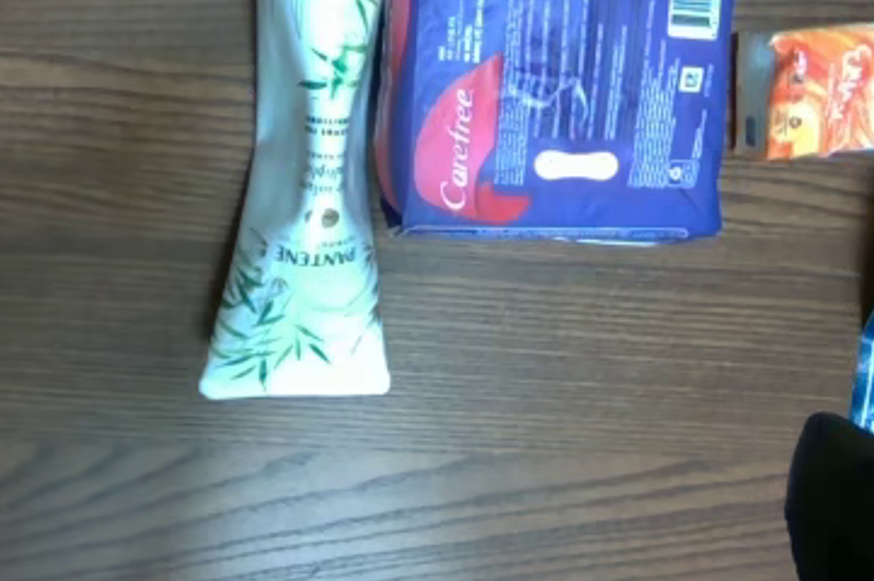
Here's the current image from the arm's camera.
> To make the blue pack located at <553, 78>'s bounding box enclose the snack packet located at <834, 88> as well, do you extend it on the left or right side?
right
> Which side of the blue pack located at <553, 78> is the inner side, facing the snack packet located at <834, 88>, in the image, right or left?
right
